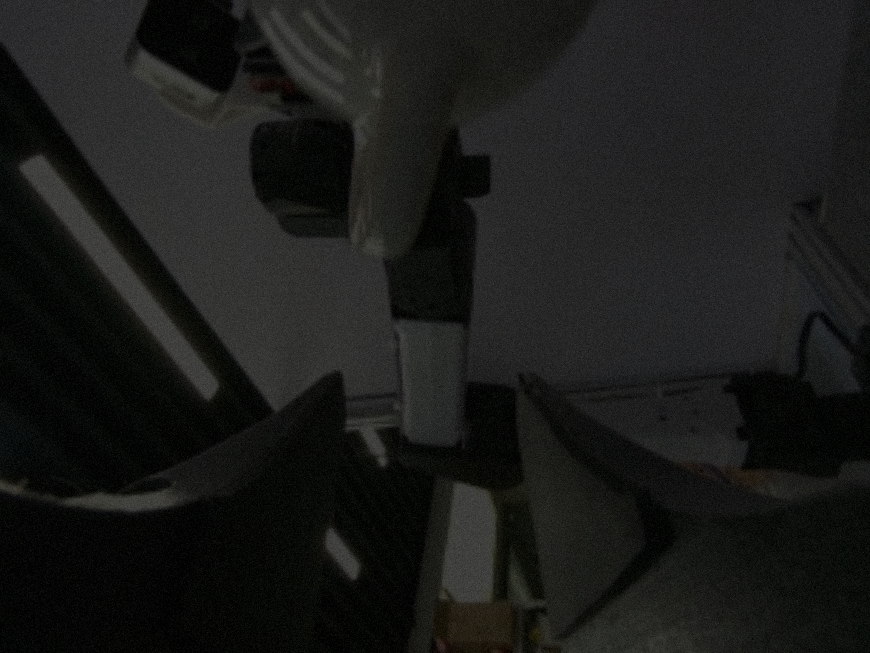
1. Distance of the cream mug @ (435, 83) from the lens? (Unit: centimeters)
The cream mug @ (435, 83) sits about 11.7 centimeters away.
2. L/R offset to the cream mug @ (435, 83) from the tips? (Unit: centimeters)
Close to 0.2 centimeters right.
